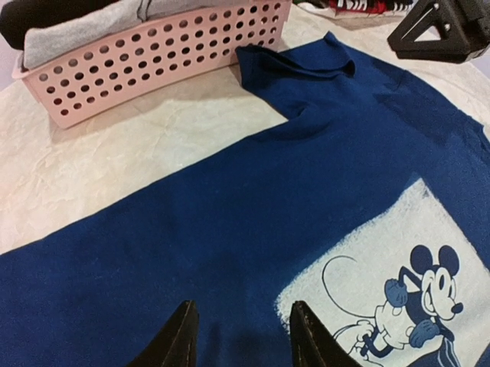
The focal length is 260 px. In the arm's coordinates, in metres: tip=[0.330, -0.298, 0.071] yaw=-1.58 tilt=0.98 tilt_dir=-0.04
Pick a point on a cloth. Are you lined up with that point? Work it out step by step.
Cloth: at (60, 13)
Spot straight below the gripper: (238, 317)
Error right in the picture ~ -0.149 m
Error up in the picture ~ 0.183 m
Picture right, in the arm's axes = (cos(yaw), sin(yaw)) = (cos(-1.58), sin(-1.58)) = (-0.009, -1.000)
Picture up, in the arm's axes = (-sin(yaw), cos(yaw)) = (1.000, -0.009)
Move = error right * picture right + error up * picture up = -0.149 * (-0.009, -1.000) + 0.183 * (1.000, -0.009) = (0.184, 0.147) m
Goal = tip + move = (0.330, -0.298) + (0.184, 0.147) = (0.514, -0.151) m
Distance to move = sqrt(0.184**2 + 0.147**2) = 0.236 m
Lined up (within 0.02 m)? 0.236 >= 0.02, so no
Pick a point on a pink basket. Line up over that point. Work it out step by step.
Pink basket: at (164, 51)
Spot straight below the gripper: (238, 317)
Error right in the picture ~ -0.075 m
Error up in the picture ~ 0.212 m
Picture right, in the arm's axes = (cos(yaw), sin(yaw)) = (cos(-1.58), sin(-1.58)) = (-0.009, -1.000)
Picture up, in the arm's axes = (-sin(yaw), cos(yaw)) = (1.000, -0.009)
Move = error right * picture right + error up * picture up = -0.075 * (-0.009, -1.000) + 0.212 * (1.000, -0.009) = (0.213, 0.073) m
Goal = tip + move = (0.330, -0.298) + (0.213, 0.073) = (0.543, -0.225) m
Distance to move = sqrt(0.213**2 + 0.073**2) = 0.225 m
Lined up before the move (within 0.02 m)? 0.225 >= 0.02, so no
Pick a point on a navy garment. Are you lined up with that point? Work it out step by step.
Navy garment: at (220, 235)
Spot straight below the gripper: (238, 317)
Error right in the picture ~ -0.014 m
Error up in the picture ~ 0.056 m
Picture right, in the arm's axes = (cos(yaw), sin(yaw)) = (cos(-1.58), sin(-1.58)) = (-0.009, -1.000)
Picture up, in the arm's axes = (-sin(yaw), cos(yaw)) = (1.000, -0.009)
Move = error right * picture right + error up * picture up = -0.014 * (-0.009, -1.000) + 0.056 * (1.000, -0.009) = (0.056, 0.013) m
Goal = tip + move = (0.330, -0.298) + (0.056, 0.013) = (0.386, -0.285) m
Distance to move = sqrt(0.056**2 + 0.013**2) = 0.057 m
Lined up (within 0.02 m)? 0.057 >= 0.02, so no
